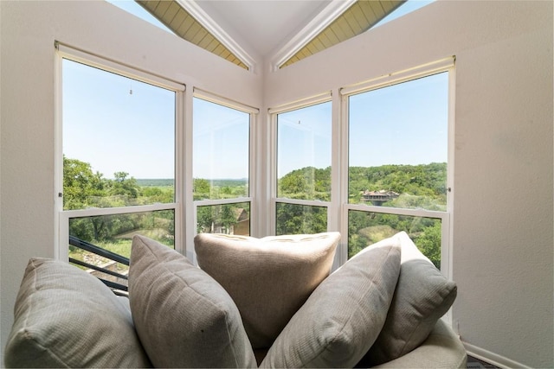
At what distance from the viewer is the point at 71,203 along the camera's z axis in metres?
1.63

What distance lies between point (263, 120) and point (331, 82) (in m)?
0.91

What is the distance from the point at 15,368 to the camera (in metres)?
0.46

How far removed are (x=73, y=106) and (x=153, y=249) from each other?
1.43 meters

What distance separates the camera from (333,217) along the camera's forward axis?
2271 millimetres

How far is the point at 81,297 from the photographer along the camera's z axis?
611 millimetres

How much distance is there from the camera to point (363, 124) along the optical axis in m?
2.14

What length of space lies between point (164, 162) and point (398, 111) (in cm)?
200

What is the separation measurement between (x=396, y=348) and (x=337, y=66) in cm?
213

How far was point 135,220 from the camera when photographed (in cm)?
193

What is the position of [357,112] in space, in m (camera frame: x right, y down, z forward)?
(0.72, -0.65, 2.18)

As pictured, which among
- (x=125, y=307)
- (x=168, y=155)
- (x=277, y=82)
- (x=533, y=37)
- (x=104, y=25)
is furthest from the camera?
(x=277, y=82)

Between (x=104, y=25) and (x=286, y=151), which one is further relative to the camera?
(x=286, y=151)

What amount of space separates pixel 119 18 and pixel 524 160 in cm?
276

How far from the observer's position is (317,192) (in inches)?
97.0

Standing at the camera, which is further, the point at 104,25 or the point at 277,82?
the point at 277,82

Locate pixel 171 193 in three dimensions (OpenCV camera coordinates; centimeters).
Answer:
(-94, 8, 216)

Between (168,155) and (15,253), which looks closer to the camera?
(15,253)

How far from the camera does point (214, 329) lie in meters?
0.53

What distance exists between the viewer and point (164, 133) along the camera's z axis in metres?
2.11

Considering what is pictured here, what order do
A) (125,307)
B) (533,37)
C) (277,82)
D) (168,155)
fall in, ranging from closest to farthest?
1. (125,307)
2. (533,37)
3. (168,155)
4. (277,82)

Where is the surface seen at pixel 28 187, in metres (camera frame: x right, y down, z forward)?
(-1.47, 0.02, 1.43)

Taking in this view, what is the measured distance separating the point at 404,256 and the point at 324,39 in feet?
7.09
